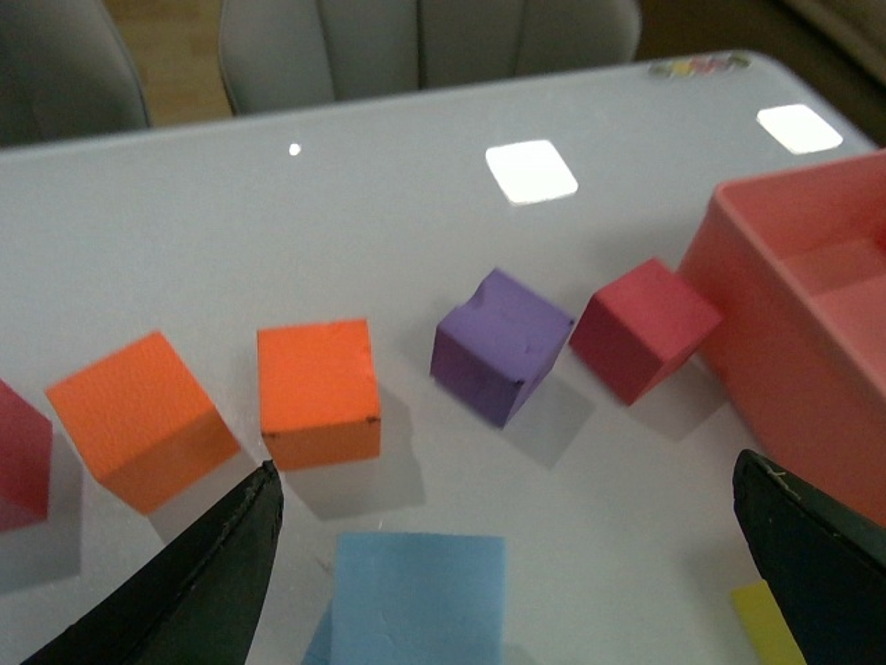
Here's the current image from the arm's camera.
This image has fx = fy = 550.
**Compute the distance along the gripper's forward axis from the finger tips to the orange block.
A. 15.1 cm
B. 22.7 cm**
A. 15.1 cm

**what's the side-to-side gap from the fingers to the orange block
A. right by 7.0 cm
B. left by 7.0 cm**
B. left by 7.0 cm

